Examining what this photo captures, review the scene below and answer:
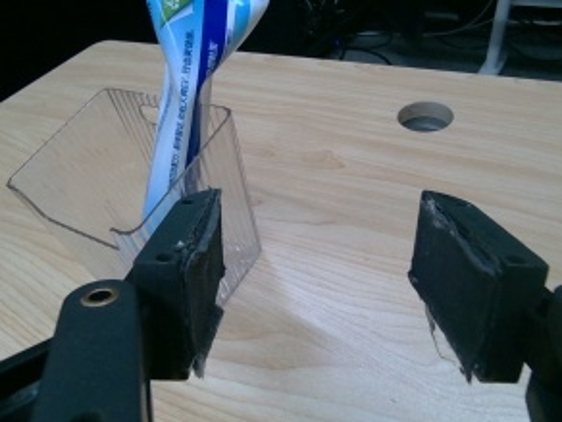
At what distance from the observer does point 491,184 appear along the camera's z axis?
0.315 meters

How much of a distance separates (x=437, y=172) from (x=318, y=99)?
0.162 metres

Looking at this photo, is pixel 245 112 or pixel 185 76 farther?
pixel 245 112

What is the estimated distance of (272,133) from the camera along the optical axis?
0.410 metres

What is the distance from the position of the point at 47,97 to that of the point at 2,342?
1.246ft

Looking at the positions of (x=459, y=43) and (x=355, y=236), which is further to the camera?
(x=459, y=43)

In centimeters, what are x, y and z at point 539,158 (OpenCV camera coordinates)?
(20.3, -4.1, 32.4)

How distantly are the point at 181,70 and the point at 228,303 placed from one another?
15.6 centimetres

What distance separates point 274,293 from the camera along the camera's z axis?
0.921ft

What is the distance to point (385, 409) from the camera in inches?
8.62

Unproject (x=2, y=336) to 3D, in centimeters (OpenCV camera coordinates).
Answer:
(-19.8, 8.9, 29.7)

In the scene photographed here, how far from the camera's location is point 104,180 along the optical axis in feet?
0.967

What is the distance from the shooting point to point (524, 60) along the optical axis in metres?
1.589

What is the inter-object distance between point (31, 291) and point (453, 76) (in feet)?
1.422

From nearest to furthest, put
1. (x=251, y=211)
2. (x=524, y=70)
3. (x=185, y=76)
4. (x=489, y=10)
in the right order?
(x=185, y=76) < (x=251, y=211) < (x=524, y=70) < (x=489, y=10)

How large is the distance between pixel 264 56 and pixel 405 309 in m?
0.389

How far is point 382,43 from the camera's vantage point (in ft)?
6.004

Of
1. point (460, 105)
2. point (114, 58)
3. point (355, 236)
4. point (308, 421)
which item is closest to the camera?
point (308, 421)

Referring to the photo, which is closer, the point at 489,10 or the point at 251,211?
the point at 251,211

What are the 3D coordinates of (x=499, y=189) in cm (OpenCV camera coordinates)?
(16.3, -1.6, 31.0)

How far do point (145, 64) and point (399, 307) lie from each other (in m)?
0.493

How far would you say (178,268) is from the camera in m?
0.072

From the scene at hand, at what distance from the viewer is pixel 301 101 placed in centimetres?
44.2
